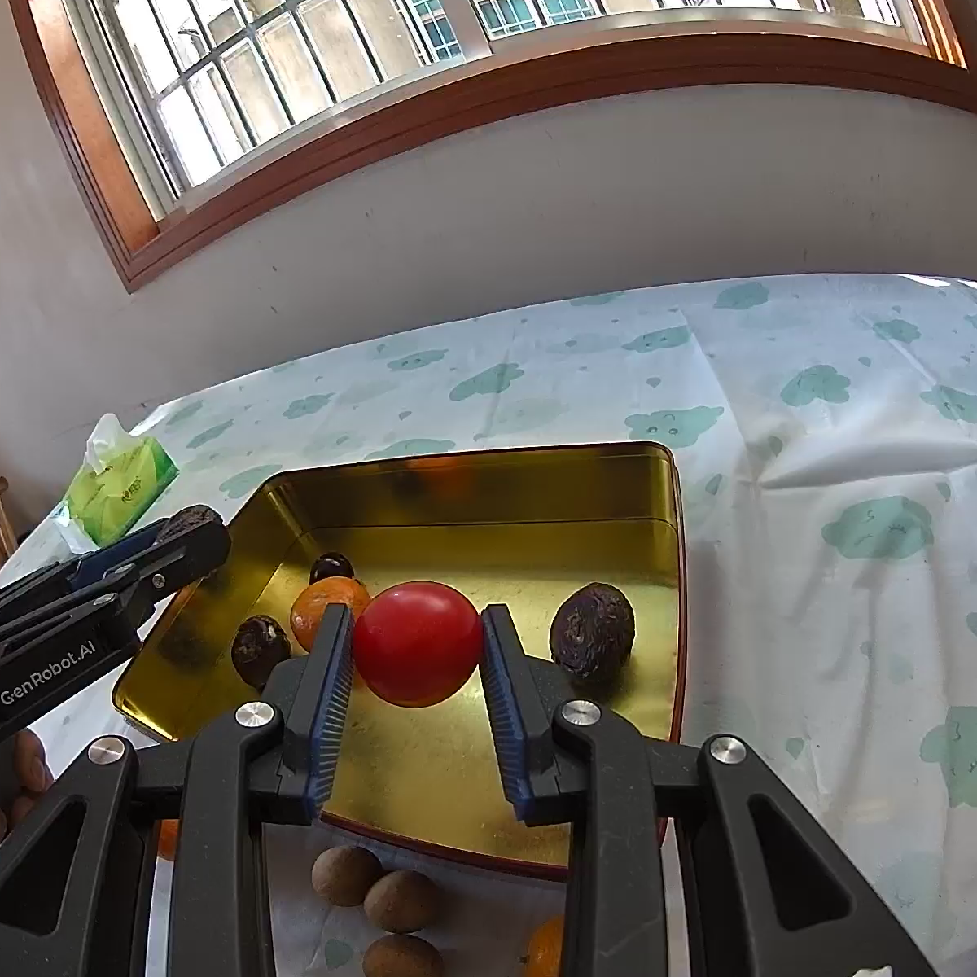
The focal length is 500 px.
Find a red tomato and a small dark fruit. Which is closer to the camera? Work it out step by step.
Red tomato: at (419, 633), depth ≈ 10.6 cm
Small dark fruit: at (329, 563), depth ≈ 26.2 cm
Comparison: 10.6 < 26.2
Closer: red tomato
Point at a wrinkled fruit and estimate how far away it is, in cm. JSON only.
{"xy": [343, 876], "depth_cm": 13.1}
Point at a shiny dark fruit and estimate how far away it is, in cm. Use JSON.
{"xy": [591, 633], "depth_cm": 17.1}
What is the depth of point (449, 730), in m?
0.19
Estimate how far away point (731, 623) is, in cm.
17.0
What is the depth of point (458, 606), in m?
0.11
